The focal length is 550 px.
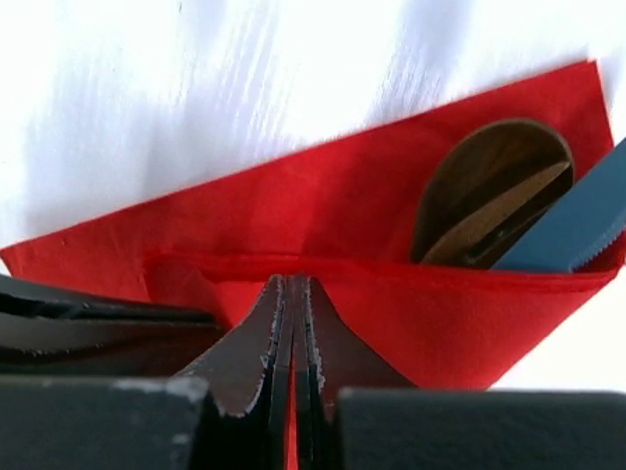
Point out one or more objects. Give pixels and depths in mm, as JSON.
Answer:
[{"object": "blue serrated knife", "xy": [588, 202], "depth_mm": 129}]

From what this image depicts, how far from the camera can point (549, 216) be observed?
0.132 metres

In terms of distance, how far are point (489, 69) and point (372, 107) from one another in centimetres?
3.2

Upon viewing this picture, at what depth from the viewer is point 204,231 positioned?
0.585 ft

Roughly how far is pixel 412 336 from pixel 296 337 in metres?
0.063

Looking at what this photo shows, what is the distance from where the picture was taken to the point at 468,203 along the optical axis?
0.473ft

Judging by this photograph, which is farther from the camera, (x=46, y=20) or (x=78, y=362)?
(x=46, y=20)

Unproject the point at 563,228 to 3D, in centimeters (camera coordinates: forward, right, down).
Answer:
(13.1, 6.0, -0.2)

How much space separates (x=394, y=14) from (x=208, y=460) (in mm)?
131

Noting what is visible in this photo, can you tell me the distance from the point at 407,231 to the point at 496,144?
0.034 meters

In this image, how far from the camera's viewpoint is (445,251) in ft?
0.484

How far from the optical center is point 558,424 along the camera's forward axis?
33 mm

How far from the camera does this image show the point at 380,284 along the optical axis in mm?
155

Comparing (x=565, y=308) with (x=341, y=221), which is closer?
(x=565, y=308)

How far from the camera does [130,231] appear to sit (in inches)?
7.37

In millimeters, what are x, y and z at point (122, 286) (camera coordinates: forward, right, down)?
(194, -68, 18)

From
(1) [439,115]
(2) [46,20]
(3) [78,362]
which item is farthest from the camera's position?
(2) [46,20]

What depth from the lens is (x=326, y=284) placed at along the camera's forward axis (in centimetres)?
16.4
